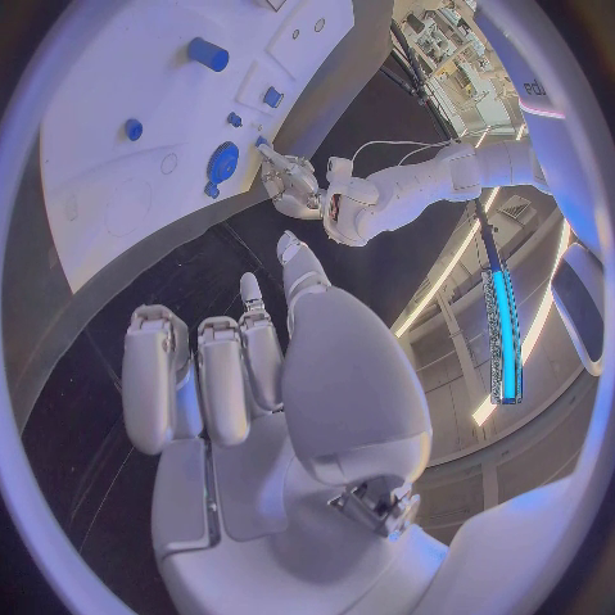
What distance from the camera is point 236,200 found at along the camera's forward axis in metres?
0.38

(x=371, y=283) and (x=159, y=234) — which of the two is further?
(x=371, y=283)

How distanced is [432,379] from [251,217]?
9.722 ft

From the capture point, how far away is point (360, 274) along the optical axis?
1.10 metres

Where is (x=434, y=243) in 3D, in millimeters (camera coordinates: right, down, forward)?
(982, -394, 1095)

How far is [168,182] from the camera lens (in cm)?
15.3

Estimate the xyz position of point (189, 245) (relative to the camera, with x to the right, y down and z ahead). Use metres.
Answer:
(-0.534, -0.226, 0.655)

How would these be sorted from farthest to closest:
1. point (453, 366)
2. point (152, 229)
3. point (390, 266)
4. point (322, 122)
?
point (453, 366) → point (390, 266) → point (322, 122) → point (152, 229)

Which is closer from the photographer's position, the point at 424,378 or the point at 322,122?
the point at 322,122

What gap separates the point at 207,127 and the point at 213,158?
4.9 cm

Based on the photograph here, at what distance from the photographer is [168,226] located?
20.5 cm

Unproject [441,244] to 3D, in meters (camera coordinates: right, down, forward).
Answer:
(1.055, -0.395, 1.100)

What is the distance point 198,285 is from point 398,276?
1.23 metres

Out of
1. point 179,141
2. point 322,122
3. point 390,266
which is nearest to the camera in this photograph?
point 179,141

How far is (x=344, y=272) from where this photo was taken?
1.08 metres

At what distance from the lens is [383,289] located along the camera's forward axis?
1146mm

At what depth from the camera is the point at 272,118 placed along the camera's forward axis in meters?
0.25

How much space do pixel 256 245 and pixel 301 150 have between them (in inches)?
20.03

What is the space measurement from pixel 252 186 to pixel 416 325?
3.24m

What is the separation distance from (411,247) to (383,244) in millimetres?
244

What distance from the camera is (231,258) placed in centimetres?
82.1

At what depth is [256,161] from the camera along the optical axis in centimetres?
31.9

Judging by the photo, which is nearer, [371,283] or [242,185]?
[242,185]
